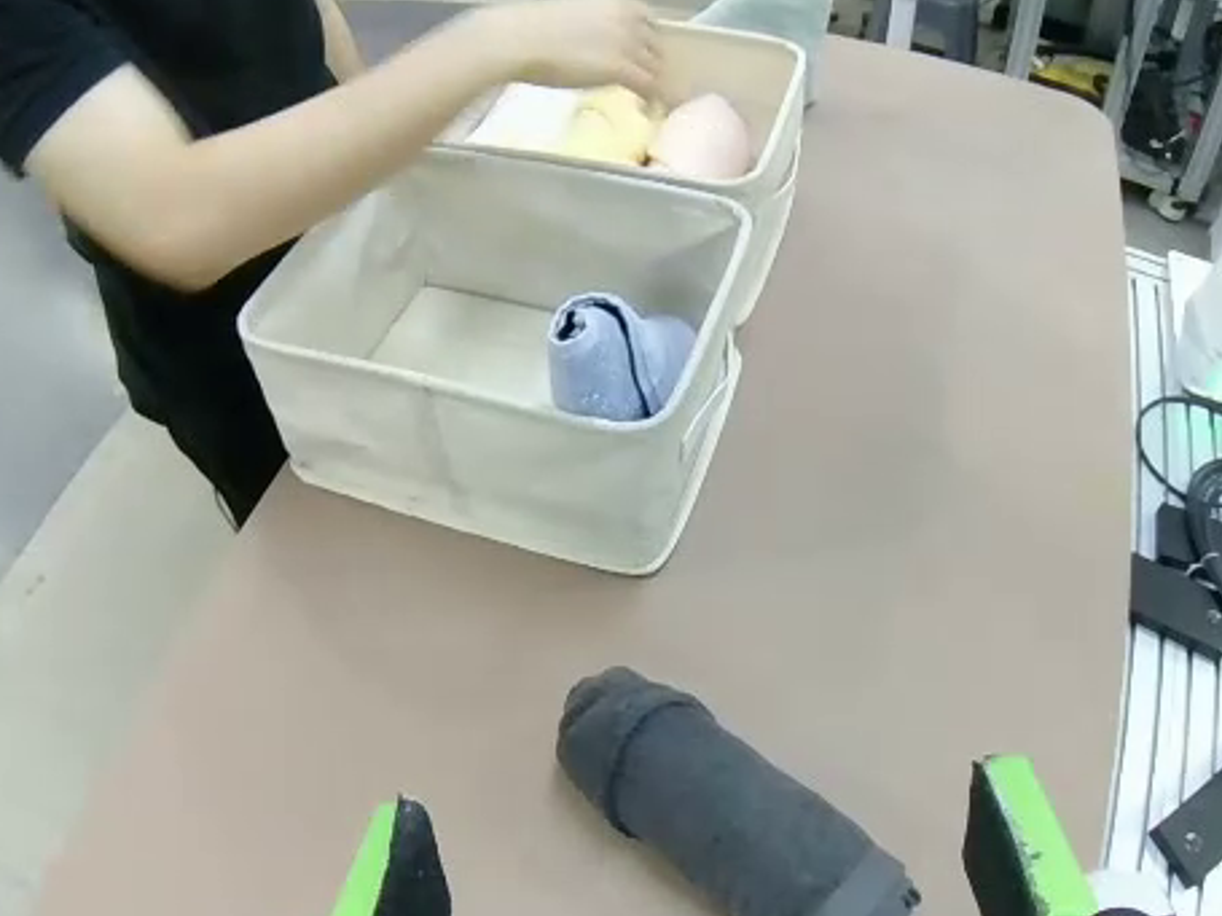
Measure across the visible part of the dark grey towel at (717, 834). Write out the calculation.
True size ≈ 6.9 cm
Edge pixels: (686, 874), (770, 766)
Size in pixels = √((770 - 686)² + (874 - 766)²) = 137 px
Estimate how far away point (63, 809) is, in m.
1.38
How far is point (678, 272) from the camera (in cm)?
67.9
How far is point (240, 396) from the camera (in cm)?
82.8
